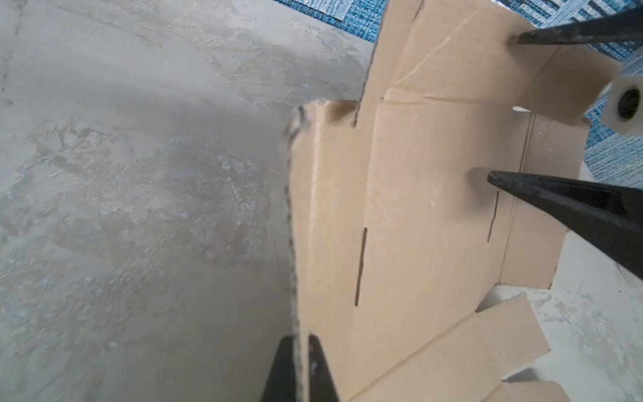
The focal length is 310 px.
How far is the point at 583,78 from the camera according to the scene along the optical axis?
20.5 cm

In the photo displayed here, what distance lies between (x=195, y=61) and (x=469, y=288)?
271mm

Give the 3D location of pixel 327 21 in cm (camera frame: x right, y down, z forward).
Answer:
(0.7, -24.0, 42.8)

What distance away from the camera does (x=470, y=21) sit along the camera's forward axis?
13.9cm

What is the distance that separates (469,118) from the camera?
18.6 centimetres

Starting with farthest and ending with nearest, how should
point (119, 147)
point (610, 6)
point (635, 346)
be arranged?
point (610, 6) > point (635, 346) > point (119, 147)

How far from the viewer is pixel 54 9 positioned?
7.92 inches

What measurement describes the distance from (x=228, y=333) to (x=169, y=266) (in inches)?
1.87

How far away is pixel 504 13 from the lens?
149mm

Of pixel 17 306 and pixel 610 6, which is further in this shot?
pixel 610 6

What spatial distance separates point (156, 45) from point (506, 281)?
33.8 centimetres

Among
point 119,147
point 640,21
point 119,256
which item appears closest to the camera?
point 640,21

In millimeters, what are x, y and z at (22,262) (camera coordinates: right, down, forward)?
(-141, 27, 139)

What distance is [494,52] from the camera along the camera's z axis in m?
0.16

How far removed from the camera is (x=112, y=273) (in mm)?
156

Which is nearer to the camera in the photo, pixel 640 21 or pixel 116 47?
pixel 640 21

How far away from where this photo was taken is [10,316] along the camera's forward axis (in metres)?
0.13

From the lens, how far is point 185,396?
153 mm

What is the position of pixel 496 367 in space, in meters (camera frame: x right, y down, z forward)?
(0.129, 0.115, 0.254)

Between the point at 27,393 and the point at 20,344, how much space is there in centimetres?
1.9

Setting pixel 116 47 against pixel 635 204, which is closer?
pixel 635 204

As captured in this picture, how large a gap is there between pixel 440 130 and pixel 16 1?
0.948 ft

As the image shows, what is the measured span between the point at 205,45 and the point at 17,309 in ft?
0.72
